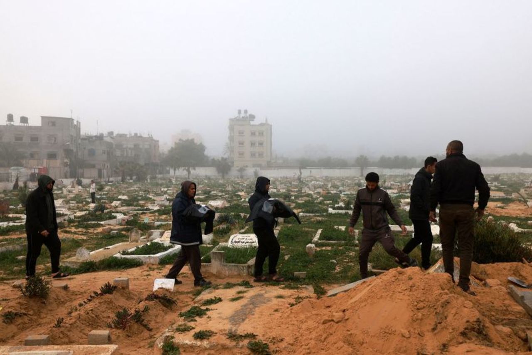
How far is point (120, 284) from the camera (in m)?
5.742
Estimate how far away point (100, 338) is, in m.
4.016
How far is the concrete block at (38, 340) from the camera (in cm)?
388.3
